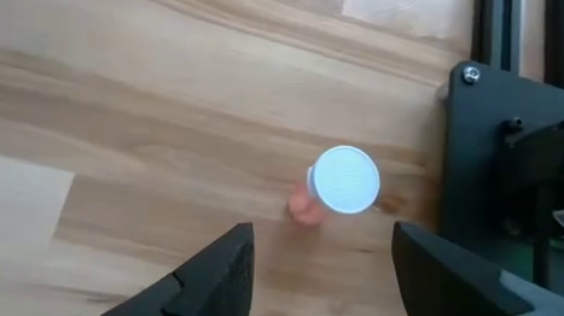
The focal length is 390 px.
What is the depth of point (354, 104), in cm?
23.1
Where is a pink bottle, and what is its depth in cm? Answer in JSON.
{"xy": [337, 189], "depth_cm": 14.9}
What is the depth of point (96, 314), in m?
0.177
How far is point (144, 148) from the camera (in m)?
0.199
